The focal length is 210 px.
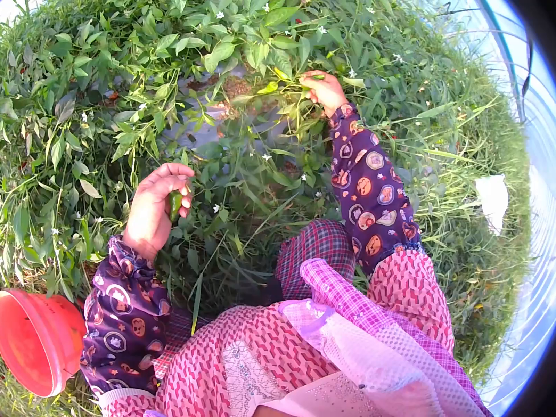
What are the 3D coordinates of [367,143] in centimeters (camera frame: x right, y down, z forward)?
(16.9, -11.8, 35.8)

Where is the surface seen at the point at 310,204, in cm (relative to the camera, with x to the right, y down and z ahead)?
(9.5, -1.3, 62.1)

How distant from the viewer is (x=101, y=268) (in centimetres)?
20.1

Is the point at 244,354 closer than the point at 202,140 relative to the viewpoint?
Yes

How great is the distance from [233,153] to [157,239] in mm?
268

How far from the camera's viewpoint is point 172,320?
1.110ft

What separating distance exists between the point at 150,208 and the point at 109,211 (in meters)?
0.249

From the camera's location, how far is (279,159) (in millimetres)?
627

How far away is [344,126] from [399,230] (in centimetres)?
21.0

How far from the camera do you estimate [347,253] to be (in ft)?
1.127

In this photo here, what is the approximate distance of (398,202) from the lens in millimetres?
310

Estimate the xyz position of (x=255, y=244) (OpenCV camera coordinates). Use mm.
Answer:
(-65, 106, 628)

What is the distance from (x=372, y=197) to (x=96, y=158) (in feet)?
1.919

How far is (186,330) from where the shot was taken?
35.0 centimetres

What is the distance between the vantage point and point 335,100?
1.239ft

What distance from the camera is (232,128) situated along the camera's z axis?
57.6cm

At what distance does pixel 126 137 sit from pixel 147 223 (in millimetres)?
224

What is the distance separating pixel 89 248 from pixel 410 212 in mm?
595

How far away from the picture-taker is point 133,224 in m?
0.231
